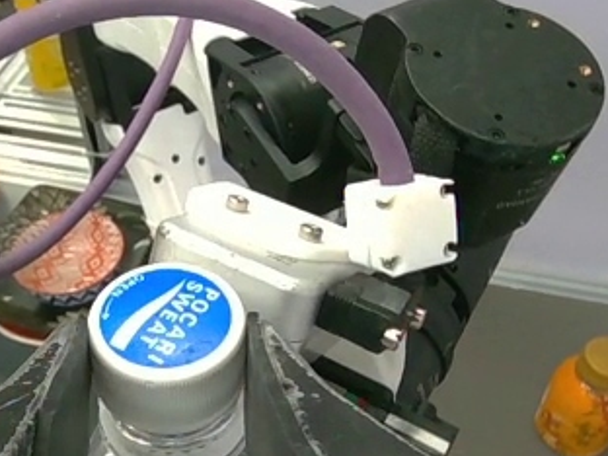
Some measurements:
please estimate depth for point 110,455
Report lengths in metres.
About 0.153 m.
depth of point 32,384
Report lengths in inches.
About 4.0 in.
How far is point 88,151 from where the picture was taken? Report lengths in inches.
About 35.7 in.
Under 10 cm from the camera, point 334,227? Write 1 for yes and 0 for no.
0
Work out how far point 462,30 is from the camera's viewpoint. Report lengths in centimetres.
About 23.3 cm.
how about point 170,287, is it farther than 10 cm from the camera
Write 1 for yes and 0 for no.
1
